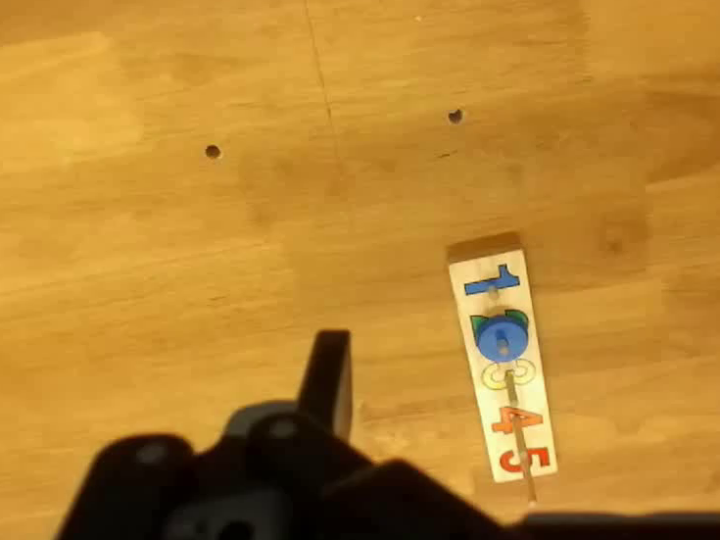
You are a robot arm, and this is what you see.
How far does the camera sit from the rack located at <489, 403>? The z-distance from the camera to the rack located at <489, 403> is 22.2 inches.
distance camera the disc located at <498, 340> From the viewpoint of this photo, the disc located at <498, 340> is 20.6 inches away.
Quick one: depth of the surface at <485, 357>? The distance from the camera to the surface at <485, 357> comes out to 21.0 inches.
Estimate the depth separation of the surface at <1, 368> relative to the surface at <313, 143>. Compared with the surface at <313, 143>, the surface at <1, 368> is farther from the lens by 4.0 inches.
Now determine: the surface at <312, 335> or the surface at <306, 494>, which is farther from the camera? Given the surface at <312, 335> and the surface at <306, 494>, the farther one from the lens is the surface at <312, 335>.
Tell me the distance from the camera to the surface at <633, 266>. The distance from the camera to the surface at <633, 266> comes out to 19.9 inches.
Give me the range from the camera to the surface at <513, 196>. The surface at <513, 196> lies at roughly 19.1 inches from the camera.
how far the rack located at <489, 403> from the surface at <313, 143> The vector from the rack located at <489, 403> to the surface at <313, 143> has a length of 9.7 inches.
